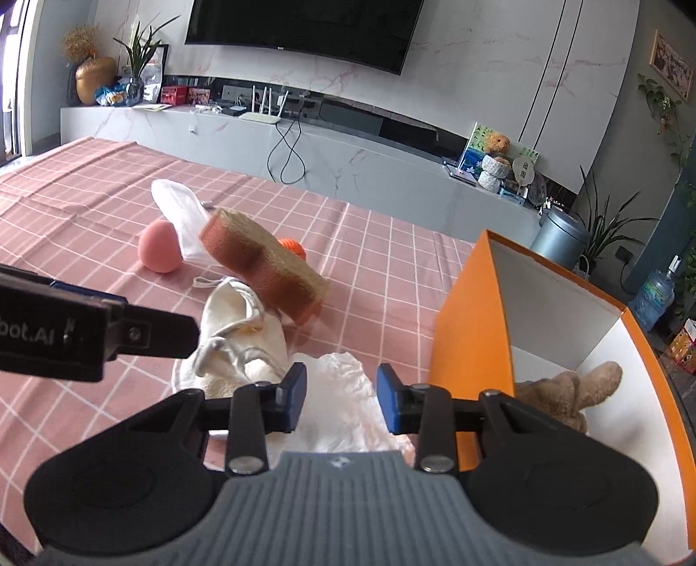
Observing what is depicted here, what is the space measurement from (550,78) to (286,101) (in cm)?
140.7

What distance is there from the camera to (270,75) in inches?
56.23

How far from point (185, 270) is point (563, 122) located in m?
1.871

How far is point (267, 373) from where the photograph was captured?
0.181 metres

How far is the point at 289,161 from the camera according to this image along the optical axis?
1.457 metres

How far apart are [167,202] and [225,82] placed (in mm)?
1663

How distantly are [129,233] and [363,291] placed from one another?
0.297 m

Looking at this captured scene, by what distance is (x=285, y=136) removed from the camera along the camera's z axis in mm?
1386

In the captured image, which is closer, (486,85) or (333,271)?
(333,271)

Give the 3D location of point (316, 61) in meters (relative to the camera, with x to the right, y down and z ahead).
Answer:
(-0.143, -1.194, 1.354)

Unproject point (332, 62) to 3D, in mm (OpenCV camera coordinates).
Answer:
(-60, -1179, 1348)

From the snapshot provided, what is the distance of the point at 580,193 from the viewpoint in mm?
1459

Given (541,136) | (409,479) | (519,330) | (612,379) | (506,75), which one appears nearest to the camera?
(409,479)

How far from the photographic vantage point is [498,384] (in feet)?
0.473

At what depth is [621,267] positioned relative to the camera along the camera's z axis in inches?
64.37

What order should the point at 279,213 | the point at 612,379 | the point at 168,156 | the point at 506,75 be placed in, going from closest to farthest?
the point at 612,379, the point at 279,213, the point at 168,156, the point at 506,75

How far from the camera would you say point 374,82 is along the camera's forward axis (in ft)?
4.539

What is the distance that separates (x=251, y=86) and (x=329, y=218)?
151.9 cm

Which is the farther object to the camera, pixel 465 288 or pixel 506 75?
pixel 506 75

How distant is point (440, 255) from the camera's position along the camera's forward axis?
47.9cm

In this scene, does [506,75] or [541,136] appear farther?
[541,136]

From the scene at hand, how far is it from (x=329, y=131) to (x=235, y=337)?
1524mm

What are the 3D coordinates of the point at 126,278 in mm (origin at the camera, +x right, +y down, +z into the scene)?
(-221, -16, 276)
